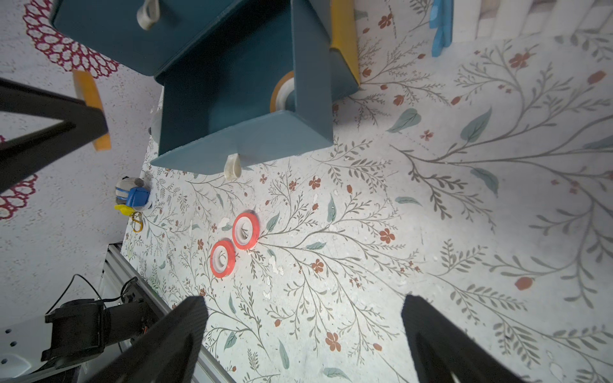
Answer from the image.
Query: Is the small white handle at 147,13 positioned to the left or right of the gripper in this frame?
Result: Left
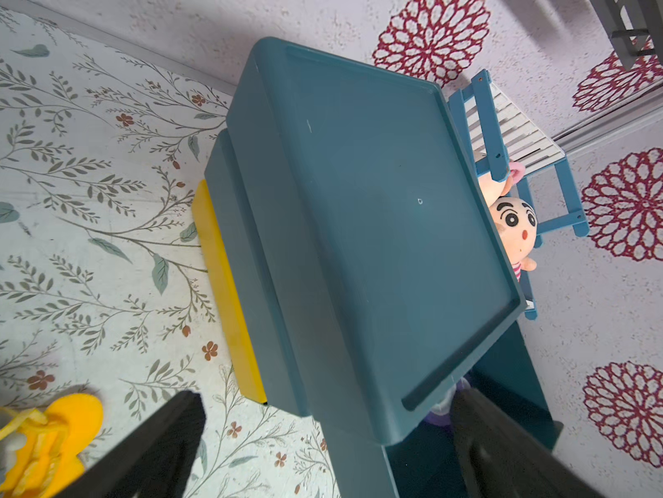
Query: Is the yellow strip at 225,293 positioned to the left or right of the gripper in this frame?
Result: Left
